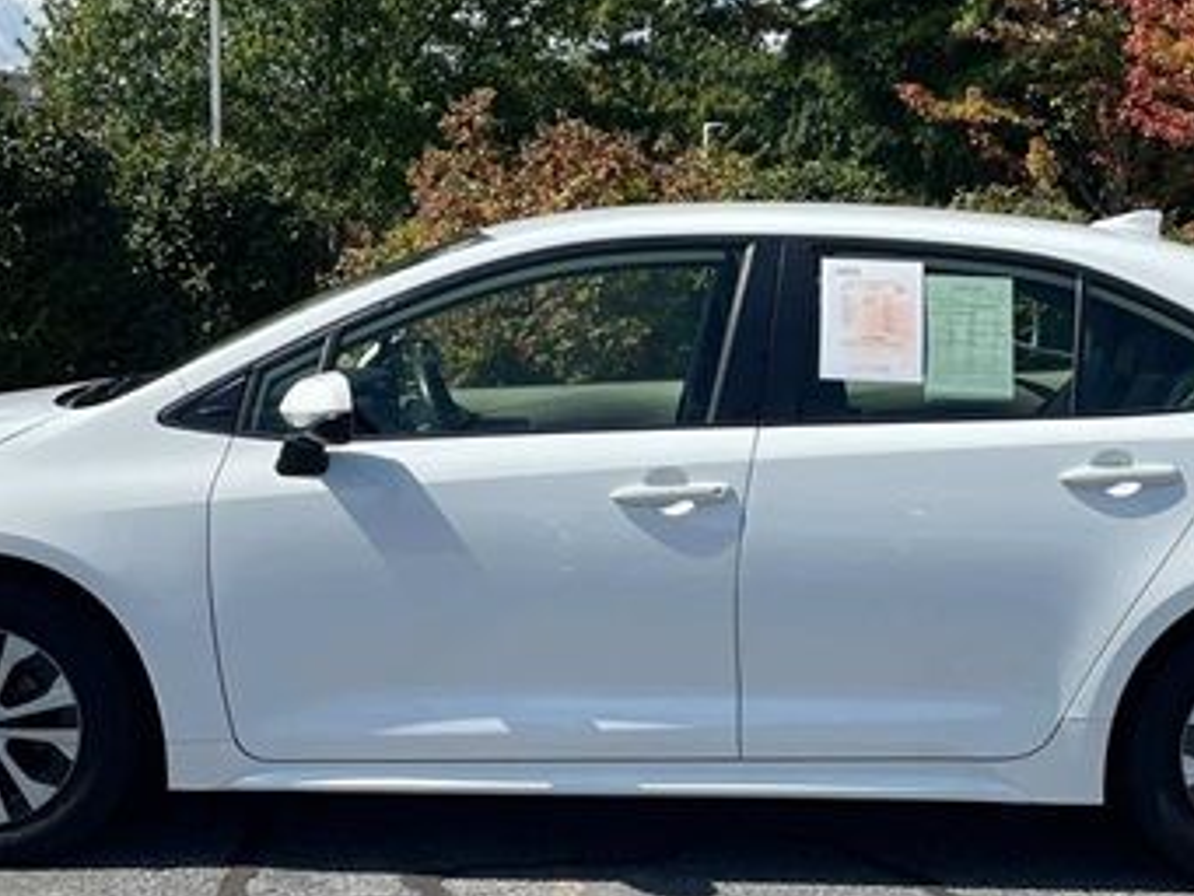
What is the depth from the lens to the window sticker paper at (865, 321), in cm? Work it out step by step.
Edges: (871, 257), (871, 384)
Real span parallel to the image plane: about 30.1 cm
Apparent span = 384 - 257 = 127 px
Focal length: about 2190 px
Depth = focal length * real span / apparent span = 2190 * 30.1 / 127 = 519.0 cm
